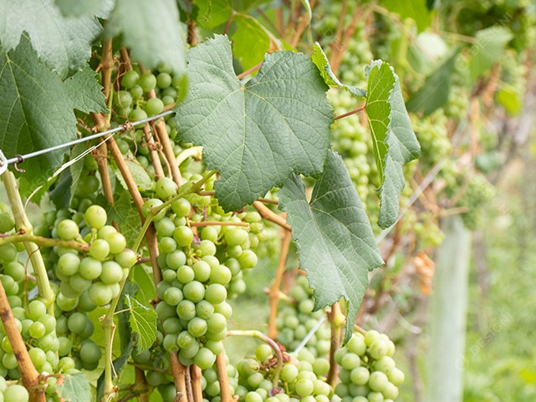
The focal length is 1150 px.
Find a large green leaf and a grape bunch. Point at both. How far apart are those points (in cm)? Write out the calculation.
Large green leaf: at (333, 237), depth ~ 92.7 cm
Grape bunch: at (196, 279), depth ~ 86.3 cm
Offset across the image ~ 11.2 cm
Depth offset = 92.7 - 86.3 = 6.4 cm
Distance = sqrt(offset across the image**2 + depth offset**2) = sqrt(11.2**2 + 6.4**2) = 12.9 cm
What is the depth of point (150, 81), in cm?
89.6
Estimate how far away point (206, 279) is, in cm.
86.4
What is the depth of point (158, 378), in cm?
92.7
